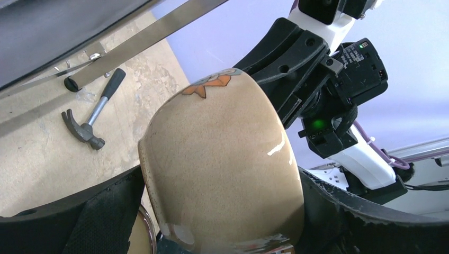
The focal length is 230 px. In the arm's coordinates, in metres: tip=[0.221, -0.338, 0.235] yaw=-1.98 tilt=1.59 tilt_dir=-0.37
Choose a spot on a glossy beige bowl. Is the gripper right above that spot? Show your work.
Glossy beige bowl: pixel (218, 162)
Going straight down, the gripper lands at: (21, 232)
Offset right in the image ≈ -0.036 m, ignoring height (the point only appears right of the landing spot because of the viewpoint)
Offset up in the image ≈ -0.028 m, ignoring height (the point only appears above the landing spot because of the viewpoint)
Image right, in the arm's axes = (cos(yaw), sin(yaw)) = (cos(-1.98), sin(-1.98)) = (-0.398, -0.917)
Image up, in the arm's axes = (-sin(yaw), cos(yaw)) = (0.917, -0.398)
Move = offset right × image right + offset up × image up = -0.036 × (-0.398, -0.917) + (-0.028) × (0.917, -0.398) = (-0.011, 0.044) m
New position = tip + move = (0.221, -0.338) + (-0.011, 0.044) = (0.210, -0.294) m
Length of the move = √((-0.011)² + 0.044²) = 0.045 m
Lined up (within 0.02 m)? 0.045 ≥ 0.02, so no
